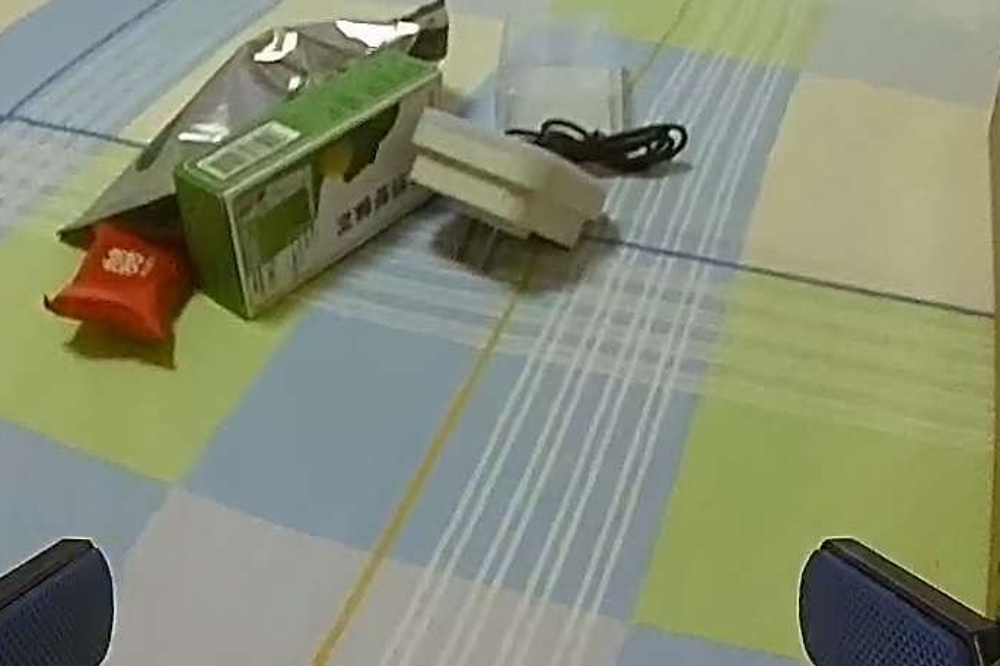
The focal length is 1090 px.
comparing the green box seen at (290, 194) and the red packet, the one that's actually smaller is the red packet.
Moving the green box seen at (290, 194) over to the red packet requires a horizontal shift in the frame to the left.
